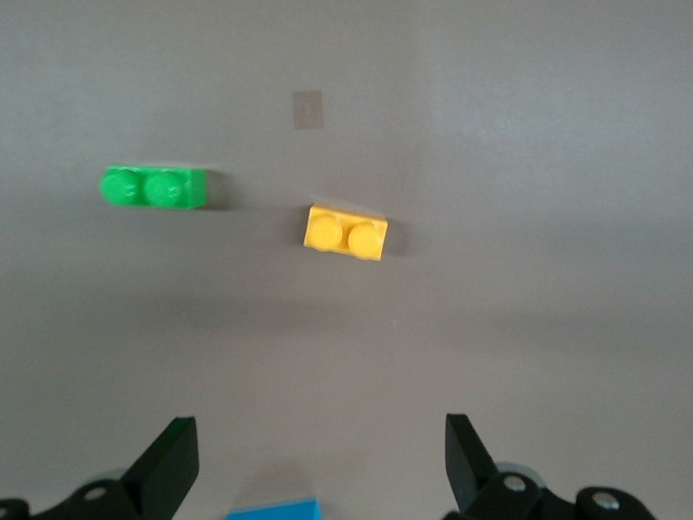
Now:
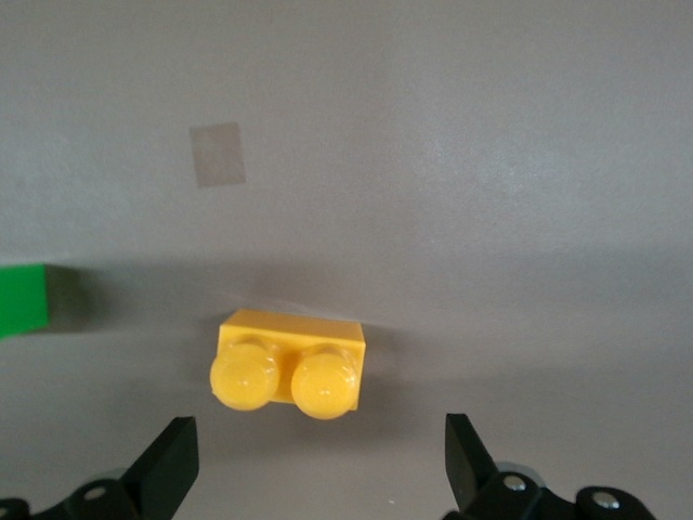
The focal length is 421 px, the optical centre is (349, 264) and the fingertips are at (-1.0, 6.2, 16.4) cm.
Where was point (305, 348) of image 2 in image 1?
[355, 223]
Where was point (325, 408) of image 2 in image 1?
[365, 252]
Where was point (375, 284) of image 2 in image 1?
[395, 194]
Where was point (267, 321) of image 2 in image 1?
[334, 209]
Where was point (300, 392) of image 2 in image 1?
[353, 243]
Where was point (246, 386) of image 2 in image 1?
[325, 237]
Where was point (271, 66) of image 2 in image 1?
[342, 53]
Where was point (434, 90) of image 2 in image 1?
[441, 75]
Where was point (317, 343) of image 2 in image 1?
[362, 221]
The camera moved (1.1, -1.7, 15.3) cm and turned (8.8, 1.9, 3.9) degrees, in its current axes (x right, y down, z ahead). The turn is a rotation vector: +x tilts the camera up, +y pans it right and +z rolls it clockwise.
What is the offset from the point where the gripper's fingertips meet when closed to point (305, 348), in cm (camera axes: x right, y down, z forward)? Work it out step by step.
In image 1: (355, 223)
Lens distortion: small
Without the rotation = (355, 223) rotated by (-8.8, -1.9, -3.9) degrees = (340, 288)
Parallax in y = 288 − 348 = -60 px
Pixels from centre = 288 − 264 = 24 px
Depth = (focal length × move down − pixels from centre × move ahead) / parallax = (421 × (-1.7) − 24 × 15.3) / (-60) = (-715.7 − 367.2) / (-60) = -1082.9 / (-60) = 18.0 cm
Right of the camera = (x − centre x) × depth / focal length = (305 − 349) × 18.0 / 421 = -1.9 cm
Down from the camera = (y − centre y) × depth / focal length = (348 − 264) × 18.0 / 421 = 3.6 cm
Offset = (right, down, depth) − fingertips = (-1.9, 3.6, 18.0) − (-1.0, 6.2, 16.4) = (-0.9, -2.6, 1.6) cm
Would the fingertips close on that exact spot? no
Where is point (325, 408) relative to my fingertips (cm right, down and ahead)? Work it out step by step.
In image 1: (365, 252)
Lens distortion: small
Without the rotation = (365, 252) rotated by (-8.8, -1.9, -3.9) degrees = (352, 316)
Parallax in y = 316 − 408 = -92 px
Pixels from centre = 316 − 264 = 52 px
Depth = (focal length × move down − pixels from centre × move ahead) / parallax = (421 × (-1.7) − 52 × 15.3) / (-92) = (-715.7 − 795.6) / (-92) = -1511.3 / (-92) = 16.4 cm
Right of the camera = (x − centre x) × depth / focal length = (325 − 349) × 16.4 / 421 = -0.9 cm
Down from the camera = (y − centre y) × depth / focal length = (408 − 264) × 16.4 / 421 = 5.6 cm
Offset = (right, down, depth) − fingertips = (-0.9, 5.6, 16.4) − (-1.0, 6.2, 16.4) = (0.1, -0.6, 0.0) cm
Would the fingertips close on that exact spot? yes
